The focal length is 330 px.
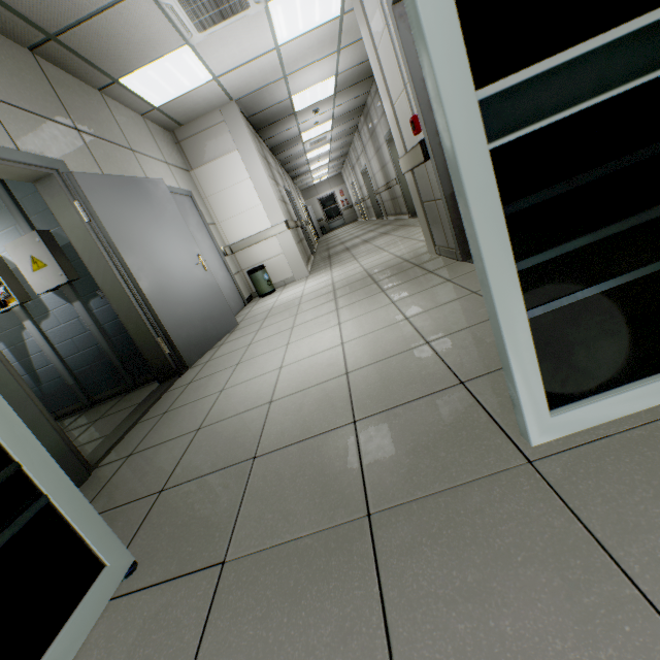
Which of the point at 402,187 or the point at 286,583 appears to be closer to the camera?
the point at 286,583

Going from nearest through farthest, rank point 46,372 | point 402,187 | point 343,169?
point 46,372, point 402,187, point 343,169

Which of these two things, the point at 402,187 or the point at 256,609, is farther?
the point at 402,187

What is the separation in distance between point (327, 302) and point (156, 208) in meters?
2.22

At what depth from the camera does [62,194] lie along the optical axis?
2832 millimetres

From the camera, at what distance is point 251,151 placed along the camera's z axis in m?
6.02

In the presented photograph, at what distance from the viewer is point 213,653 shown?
0.83m

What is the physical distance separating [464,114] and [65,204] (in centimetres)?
341

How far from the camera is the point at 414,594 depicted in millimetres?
770

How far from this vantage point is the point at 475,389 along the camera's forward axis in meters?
1.36

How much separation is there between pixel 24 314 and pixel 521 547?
4.51m

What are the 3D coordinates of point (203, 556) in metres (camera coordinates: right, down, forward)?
(-0.43, 0.77, 1.12)

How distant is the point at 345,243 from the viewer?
9984 mm

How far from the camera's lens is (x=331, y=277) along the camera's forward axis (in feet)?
17.5

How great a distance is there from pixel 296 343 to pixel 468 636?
2.34 m

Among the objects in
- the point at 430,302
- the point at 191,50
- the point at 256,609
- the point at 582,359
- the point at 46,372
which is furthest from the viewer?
the point at 191,50

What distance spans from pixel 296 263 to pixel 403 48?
4.32m

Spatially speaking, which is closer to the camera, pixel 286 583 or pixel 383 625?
pixel 383 625

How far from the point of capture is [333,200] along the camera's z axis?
76.4 feet

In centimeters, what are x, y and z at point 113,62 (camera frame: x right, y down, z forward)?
(-241, -299, 368)

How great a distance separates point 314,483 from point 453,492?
1.66 ft

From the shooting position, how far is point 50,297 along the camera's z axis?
3.40 m

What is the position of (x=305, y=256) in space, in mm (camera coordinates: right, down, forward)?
(-583, -1774, 7941)
